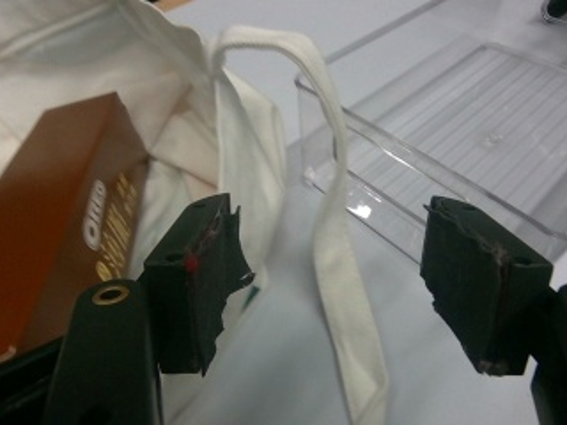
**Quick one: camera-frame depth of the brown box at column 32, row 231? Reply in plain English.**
Somewhere near 156 mm.

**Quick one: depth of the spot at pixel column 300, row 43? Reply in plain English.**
Somewhere near 152 mm.

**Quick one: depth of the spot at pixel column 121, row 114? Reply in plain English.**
Somewhere near 249 mm.

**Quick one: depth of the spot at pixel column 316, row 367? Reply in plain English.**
Somewhere near 192 mm.

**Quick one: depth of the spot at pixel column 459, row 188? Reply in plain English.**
Somewhere near 163 mm.

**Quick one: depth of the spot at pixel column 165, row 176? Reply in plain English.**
Somewhere near 267 mm.

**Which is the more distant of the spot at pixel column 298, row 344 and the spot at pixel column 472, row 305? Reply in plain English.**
The spot at pixel column 298, row 344, I'd say.

